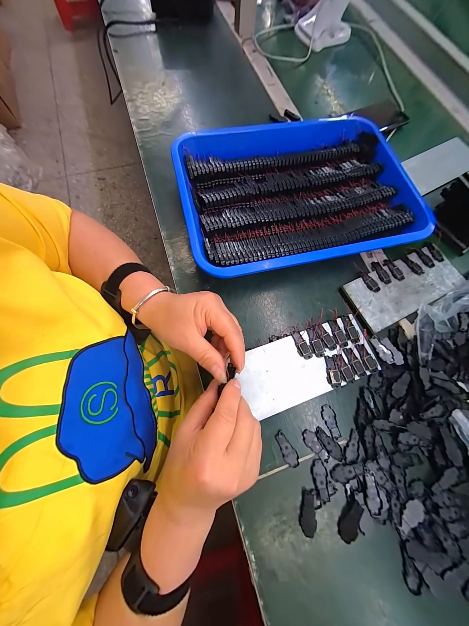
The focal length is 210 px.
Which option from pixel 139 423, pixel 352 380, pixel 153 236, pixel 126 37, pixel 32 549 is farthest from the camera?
pixel 153 236

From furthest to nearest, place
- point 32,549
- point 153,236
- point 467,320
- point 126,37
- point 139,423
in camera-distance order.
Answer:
point 153,236, point 126,37, point 467,320, point 139,423, point 32,549

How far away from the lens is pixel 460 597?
215 millimetres

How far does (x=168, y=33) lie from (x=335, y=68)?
0.46 m

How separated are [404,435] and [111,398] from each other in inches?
13.28

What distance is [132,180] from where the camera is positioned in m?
1.42

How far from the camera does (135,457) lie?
8.26 inches

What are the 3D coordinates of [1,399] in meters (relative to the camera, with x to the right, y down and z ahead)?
(-0.172, 0.064, 0.153)

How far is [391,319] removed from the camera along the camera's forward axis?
0.30m

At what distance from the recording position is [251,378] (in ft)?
0.83

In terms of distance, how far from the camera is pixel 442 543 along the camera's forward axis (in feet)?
0.73

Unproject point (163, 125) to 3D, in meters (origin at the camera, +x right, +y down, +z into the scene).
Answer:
(-0.136, -0.361, 0.400)

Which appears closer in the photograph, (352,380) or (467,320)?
(352,380)

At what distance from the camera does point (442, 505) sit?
232 mm

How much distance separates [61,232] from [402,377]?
1.514ft

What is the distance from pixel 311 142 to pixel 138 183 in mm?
1420

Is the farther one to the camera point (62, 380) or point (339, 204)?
point (339, 204)

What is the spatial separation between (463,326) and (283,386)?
0.28 metres

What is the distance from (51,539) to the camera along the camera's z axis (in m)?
0.14

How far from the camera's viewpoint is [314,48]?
528 millimetres

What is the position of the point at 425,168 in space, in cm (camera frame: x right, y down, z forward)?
(37.9, -28.7, 41.1)

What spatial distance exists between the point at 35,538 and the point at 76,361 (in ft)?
0.39
